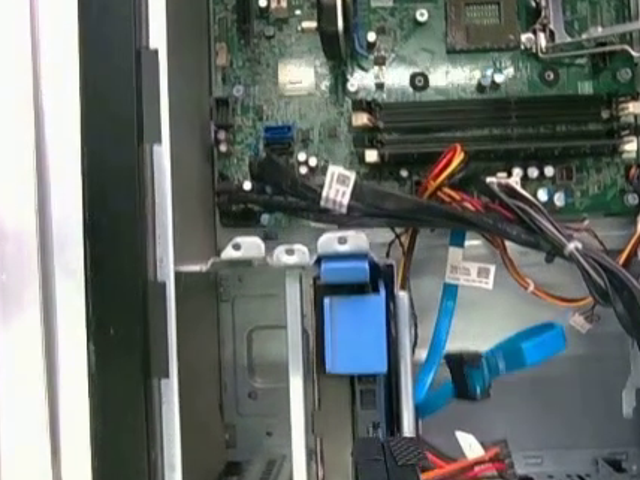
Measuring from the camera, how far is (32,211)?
37.4 cm

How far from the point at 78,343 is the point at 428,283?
0.217 metres

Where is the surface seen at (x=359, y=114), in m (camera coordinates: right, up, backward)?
(0.022, 0.069, -0.324)

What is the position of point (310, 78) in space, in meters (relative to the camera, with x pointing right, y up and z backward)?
(-0.005, 0.093, -0.343)

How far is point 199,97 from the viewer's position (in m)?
0.317

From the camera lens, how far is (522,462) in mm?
346

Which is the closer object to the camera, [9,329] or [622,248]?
[622,248]

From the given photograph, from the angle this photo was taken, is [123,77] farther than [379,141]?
No

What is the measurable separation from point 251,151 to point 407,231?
0.359 ft

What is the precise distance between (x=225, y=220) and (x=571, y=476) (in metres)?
0.246

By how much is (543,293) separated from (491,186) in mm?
80

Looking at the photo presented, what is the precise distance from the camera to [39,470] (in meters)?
0.371

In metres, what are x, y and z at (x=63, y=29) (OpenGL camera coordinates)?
(-0.160, 0.132, -0.374)

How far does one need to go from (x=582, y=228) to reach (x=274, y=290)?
0.183 meters

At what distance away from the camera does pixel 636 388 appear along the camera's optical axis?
287mm

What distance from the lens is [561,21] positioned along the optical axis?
326 millimetres

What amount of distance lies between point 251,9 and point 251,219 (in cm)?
12.0

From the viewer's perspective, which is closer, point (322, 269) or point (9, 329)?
point (322, 269)

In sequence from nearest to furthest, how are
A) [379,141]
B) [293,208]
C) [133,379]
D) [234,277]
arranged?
1. [133,379]
2. [293,208]
3. [379,141]
4. [234,277]

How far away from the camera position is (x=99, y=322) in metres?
0.189

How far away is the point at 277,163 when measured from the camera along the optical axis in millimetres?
289

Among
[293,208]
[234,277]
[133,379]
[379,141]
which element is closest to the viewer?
[133,379]

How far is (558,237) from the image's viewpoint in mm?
269
